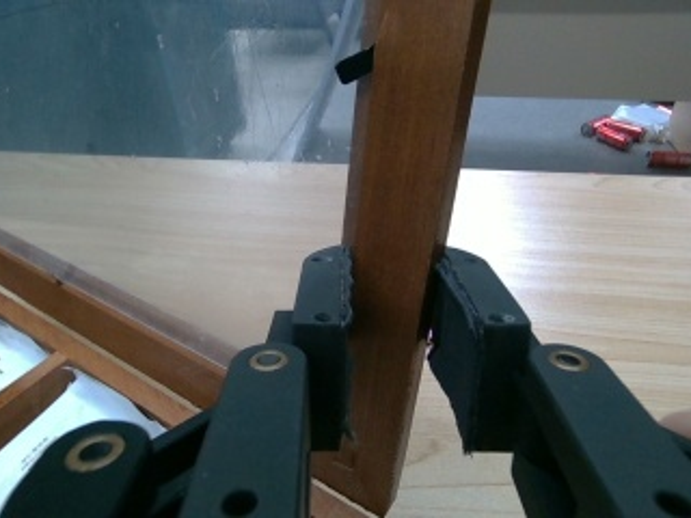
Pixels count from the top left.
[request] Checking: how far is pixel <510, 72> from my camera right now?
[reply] 1.406 metres
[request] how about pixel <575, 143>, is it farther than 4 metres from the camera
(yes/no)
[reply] no
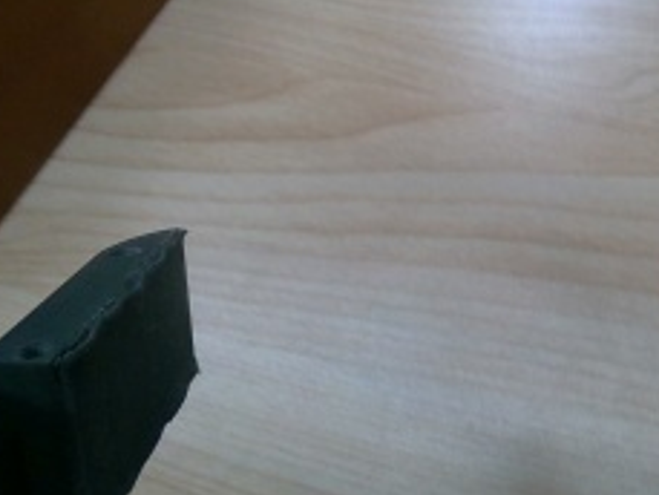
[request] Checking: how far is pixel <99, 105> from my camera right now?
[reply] 0.189 metres
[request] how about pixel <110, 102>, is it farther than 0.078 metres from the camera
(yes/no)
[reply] yes
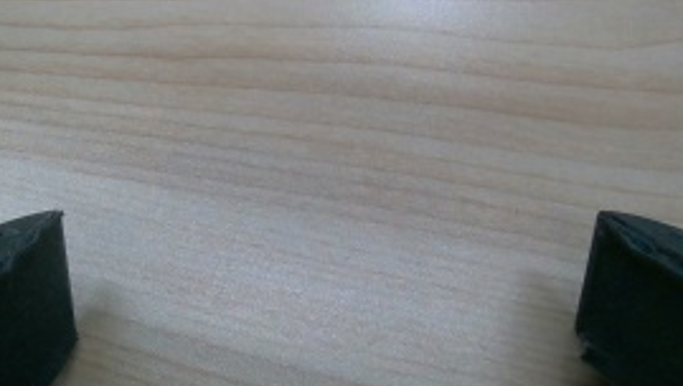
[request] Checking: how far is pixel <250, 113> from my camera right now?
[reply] 0.118 metres
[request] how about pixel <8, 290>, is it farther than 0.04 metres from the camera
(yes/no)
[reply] yes
